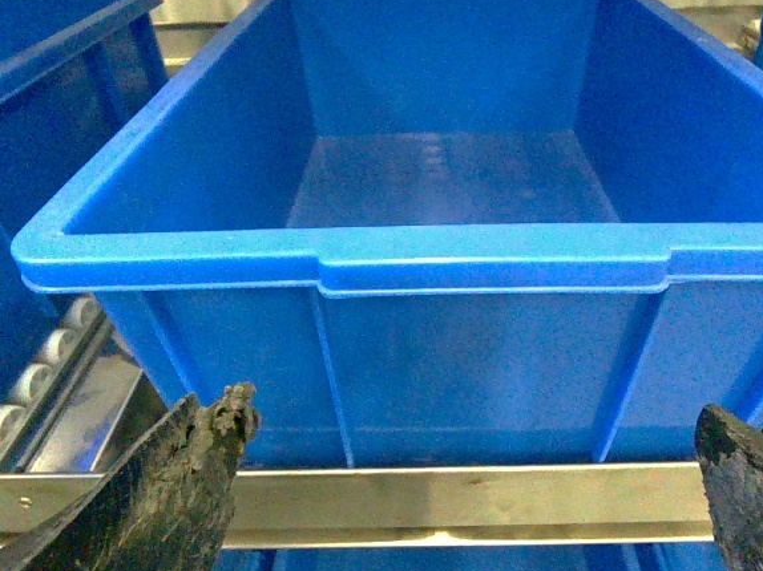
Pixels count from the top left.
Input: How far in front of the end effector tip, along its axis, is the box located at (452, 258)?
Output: About 3.2 inches
